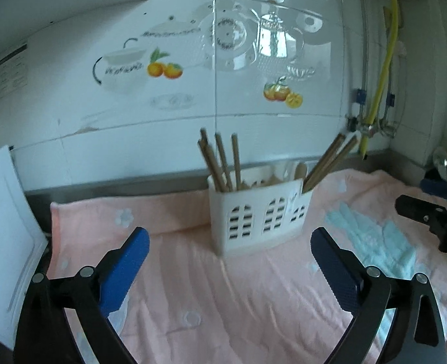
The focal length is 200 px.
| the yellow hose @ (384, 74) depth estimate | 0.348 m |
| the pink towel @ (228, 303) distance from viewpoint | 0.264 m |
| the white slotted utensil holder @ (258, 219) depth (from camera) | 0.323 m |
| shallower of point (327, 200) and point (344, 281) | Point (344, 281) |
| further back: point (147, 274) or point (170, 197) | Point (170, 197) |
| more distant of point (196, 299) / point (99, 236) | Point (99, 236) |
